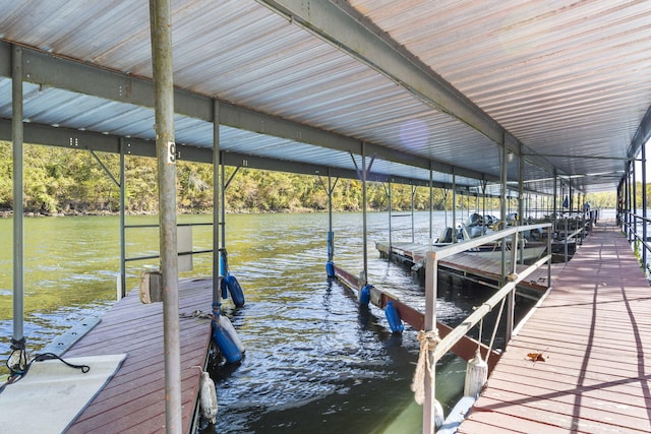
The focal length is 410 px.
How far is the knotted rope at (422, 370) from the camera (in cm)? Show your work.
Edges: (429, 331), (419, 404)
True size: about 35.5 cm
Apparent size = sqrt((429 - 419)^2 + (404 - 331)^2) = 74 px
Depth = focal length * true size / apparent size = 410 * 35.5 / 74 = 196.7 cm
